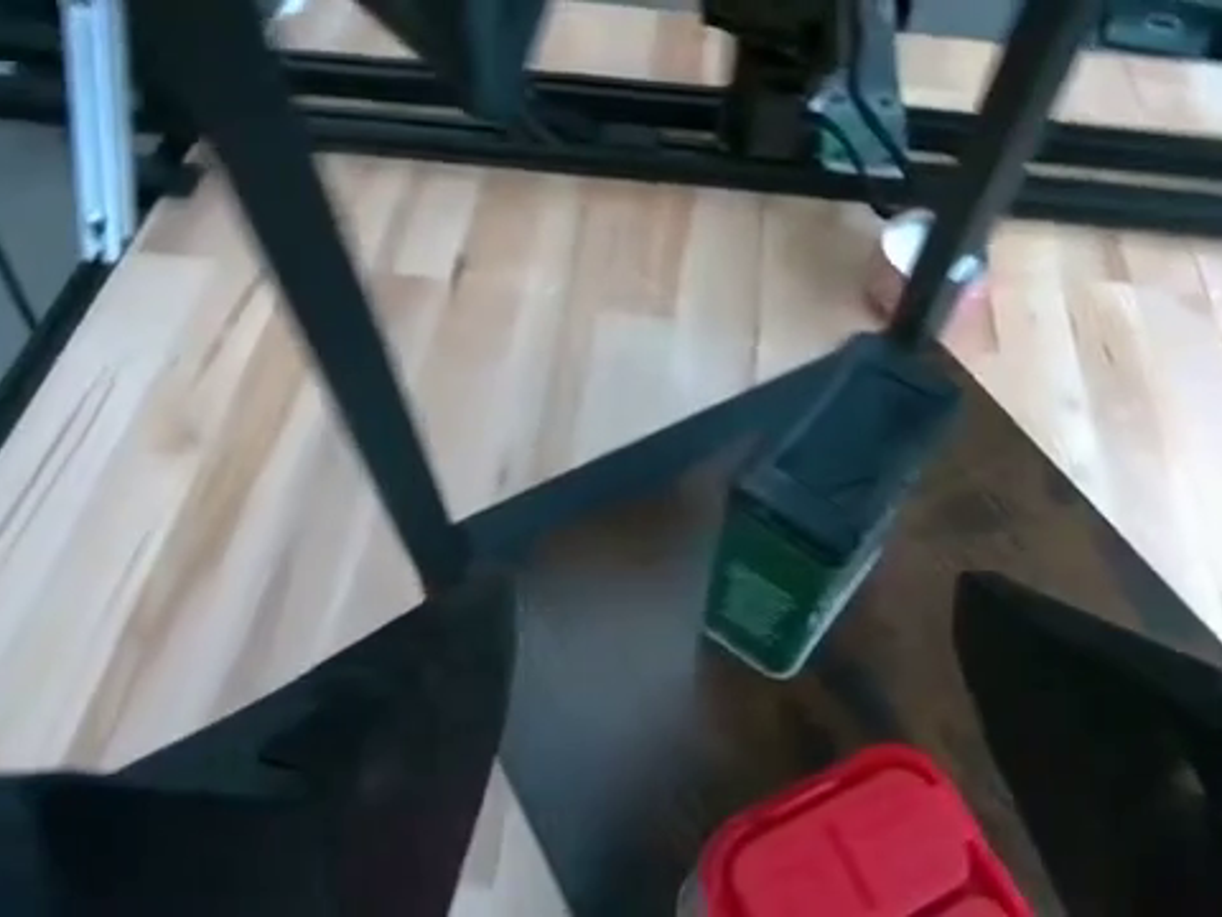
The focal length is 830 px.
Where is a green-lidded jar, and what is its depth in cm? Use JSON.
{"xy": [813, 500], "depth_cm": 17.2}
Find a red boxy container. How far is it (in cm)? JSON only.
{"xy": [864, 844], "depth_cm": 13.7}
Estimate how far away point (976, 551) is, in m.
0.258
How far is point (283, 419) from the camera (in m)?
0.409
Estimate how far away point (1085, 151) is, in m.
0.521
